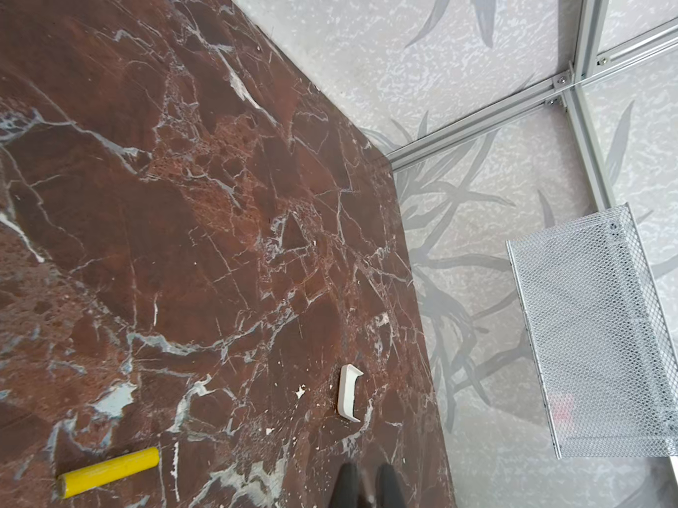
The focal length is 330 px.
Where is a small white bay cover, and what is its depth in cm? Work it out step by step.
Location: (349, 392)
Endpoints: (348, 420), (351, 364)
Apparent size = √((351 − 348)² + (420 − 364)²) = 56 px
Actual size ≈ 6.1 cm
Depth = focal length × actual size ÷ apparent size = 330 × 6.1 ÷ 56 = 35.9 cm
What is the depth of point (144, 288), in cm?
21.4
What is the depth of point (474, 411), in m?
0.691
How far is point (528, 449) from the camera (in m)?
0.645
